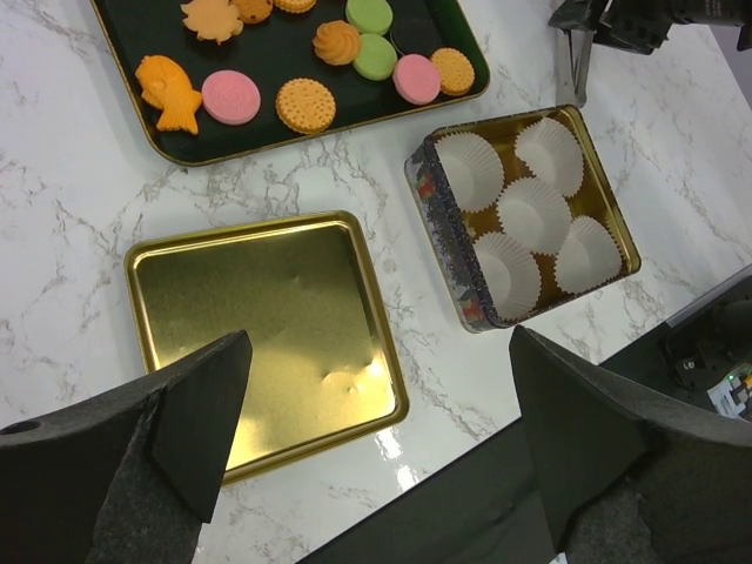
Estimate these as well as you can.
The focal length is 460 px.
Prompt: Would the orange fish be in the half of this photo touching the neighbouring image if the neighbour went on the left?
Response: yes

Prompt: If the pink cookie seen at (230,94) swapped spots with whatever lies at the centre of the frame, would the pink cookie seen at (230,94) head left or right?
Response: right

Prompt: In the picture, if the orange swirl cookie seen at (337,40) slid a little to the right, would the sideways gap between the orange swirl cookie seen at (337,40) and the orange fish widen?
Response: yes

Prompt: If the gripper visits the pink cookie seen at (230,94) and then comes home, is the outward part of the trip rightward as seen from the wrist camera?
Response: no

